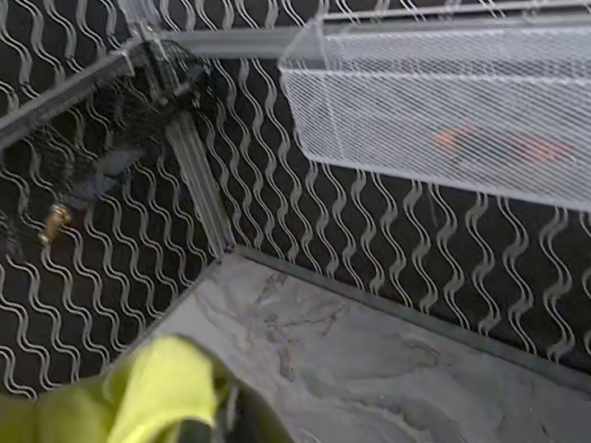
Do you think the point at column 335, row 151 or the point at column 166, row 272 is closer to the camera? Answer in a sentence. I'd say the point at column 335, row 151.
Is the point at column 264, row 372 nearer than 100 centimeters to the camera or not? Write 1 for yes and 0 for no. 1
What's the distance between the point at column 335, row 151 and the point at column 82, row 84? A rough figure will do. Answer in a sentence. My estimate is 43 centimeters.
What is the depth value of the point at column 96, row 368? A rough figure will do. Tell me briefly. 94 centimeters or so.
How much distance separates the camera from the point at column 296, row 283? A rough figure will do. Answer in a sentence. Its depth is about 94 centimeters.
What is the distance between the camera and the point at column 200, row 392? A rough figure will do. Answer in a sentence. Its depth is about 10 centimeters.
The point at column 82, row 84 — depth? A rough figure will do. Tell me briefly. Somewhere near 79 centimeters.
